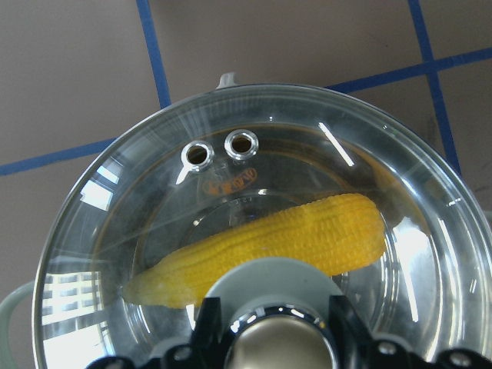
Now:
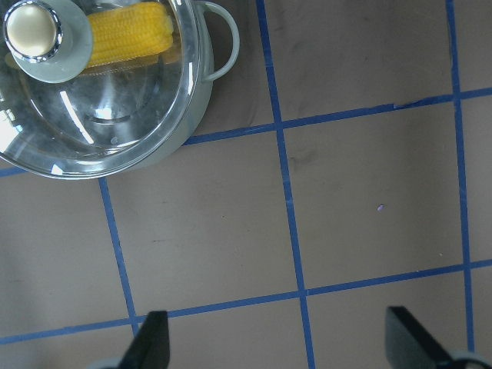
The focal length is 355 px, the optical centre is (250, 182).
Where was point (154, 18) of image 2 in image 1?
[372, 228]
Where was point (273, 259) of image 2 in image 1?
out of view
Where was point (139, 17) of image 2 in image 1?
[350, 228]
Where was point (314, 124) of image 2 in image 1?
out of view
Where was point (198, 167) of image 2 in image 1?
out of view
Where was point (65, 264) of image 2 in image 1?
out of view
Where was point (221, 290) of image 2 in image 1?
out of view
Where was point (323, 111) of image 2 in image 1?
out of view
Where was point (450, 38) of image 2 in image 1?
out of view
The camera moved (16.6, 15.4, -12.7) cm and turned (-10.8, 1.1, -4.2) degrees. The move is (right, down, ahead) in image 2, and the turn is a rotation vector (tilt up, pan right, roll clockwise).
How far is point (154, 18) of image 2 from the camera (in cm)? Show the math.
Same point in image 1: (372, 228)
Lens distortion: small
Corrected for the turn = (372, 228) rotated by (10.8, -1.1, 4.2) degrees = (362, 169)
Disparity in x = 362 − 154 = 208 px
Pixels from centre = 362 − 250 = 112 px
Depth = (focal length × move right − pixels from centre × move ahead) ÷ disparity = (355 × 16.6 − 112 × (-12.7)) ÷ 208 = (5893 − (-1422.4)) ÷ 208 = 7315.4 ÷ 208 = 35.2 cm
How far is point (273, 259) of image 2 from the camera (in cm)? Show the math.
Same point in image 1: out of view, so can't triangulate
Estimated depth ≈ 49.5 cm
